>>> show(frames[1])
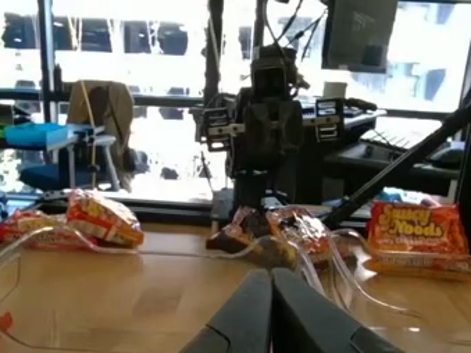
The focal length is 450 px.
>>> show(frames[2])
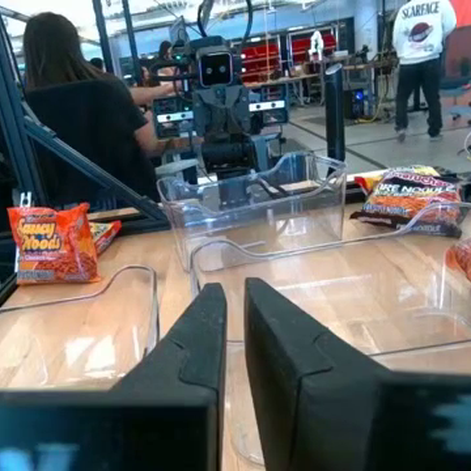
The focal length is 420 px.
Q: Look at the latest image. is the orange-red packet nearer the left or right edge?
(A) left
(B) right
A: A
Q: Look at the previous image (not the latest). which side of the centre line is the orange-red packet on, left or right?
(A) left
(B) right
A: B
